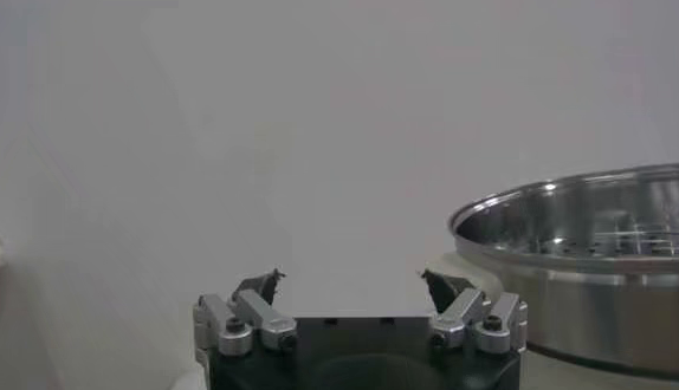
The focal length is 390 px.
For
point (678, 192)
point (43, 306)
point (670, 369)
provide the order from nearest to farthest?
point (670, 369), point (678, 192), point (43, 306)

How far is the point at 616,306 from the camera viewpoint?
242 millimetres

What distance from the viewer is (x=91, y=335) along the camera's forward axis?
65.7 centimetres

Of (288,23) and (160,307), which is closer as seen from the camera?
(288,23)

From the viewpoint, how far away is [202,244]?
0.635m

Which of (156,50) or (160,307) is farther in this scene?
(160,307)

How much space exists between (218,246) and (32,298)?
32.9 cm

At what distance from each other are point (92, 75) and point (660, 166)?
75.6 centimetres

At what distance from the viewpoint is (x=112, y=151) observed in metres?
0.601

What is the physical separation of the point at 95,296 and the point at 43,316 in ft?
0.325

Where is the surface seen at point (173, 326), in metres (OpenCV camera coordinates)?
(-0.285, 0.226, 0.661)

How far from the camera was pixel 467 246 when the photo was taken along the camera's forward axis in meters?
0.327

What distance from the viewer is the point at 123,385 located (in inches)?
26.71

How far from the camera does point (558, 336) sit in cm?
27.1

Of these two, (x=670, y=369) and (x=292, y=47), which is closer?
(x=670, y=369)

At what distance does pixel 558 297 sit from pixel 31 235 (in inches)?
29.14

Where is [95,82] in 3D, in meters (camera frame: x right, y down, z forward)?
(-0.375, -0.173, 0.583)

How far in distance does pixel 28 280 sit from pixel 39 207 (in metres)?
0.129

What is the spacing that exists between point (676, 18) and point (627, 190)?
0.404 meters

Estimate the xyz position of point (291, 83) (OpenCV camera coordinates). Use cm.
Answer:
(-7.5, -17.3, 60.0)

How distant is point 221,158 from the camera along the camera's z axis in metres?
0.613

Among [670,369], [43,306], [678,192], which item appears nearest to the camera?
[670,369]

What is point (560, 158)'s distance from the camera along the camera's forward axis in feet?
2.120
